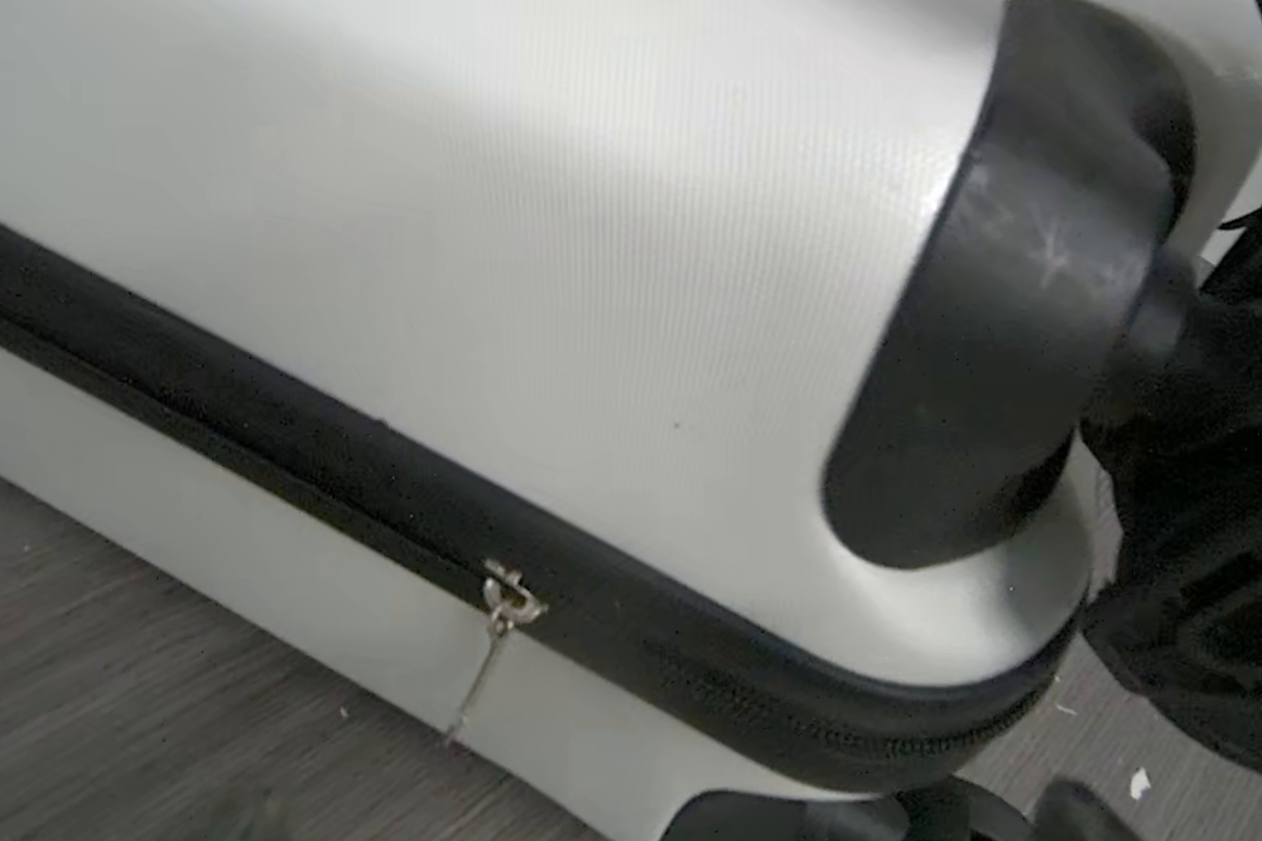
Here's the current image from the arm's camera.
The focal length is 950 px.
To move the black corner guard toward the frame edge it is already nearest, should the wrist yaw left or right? left
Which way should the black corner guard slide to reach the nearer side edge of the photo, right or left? right
